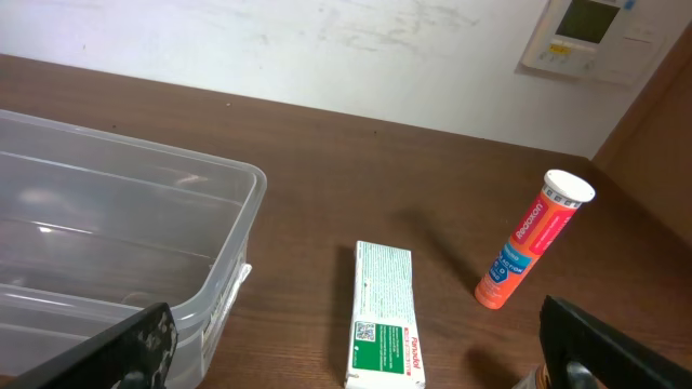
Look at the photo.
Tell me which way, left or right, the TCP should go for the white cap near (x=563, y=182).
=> right
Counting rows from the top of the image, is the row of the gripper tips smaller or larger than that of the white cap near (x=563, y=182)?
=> larger
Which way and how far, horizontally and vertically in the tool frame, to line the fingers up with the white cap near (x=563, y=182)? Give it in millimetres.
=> right: 159, then down: 26
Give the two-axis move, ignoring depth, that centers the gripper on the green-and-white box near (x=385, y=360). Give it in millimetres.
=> right: 27, then down: 123
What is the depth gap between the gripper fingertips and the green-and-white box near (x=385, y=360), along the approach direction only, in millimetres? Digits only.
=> 91
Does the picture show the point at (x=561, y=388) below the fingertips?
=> yes
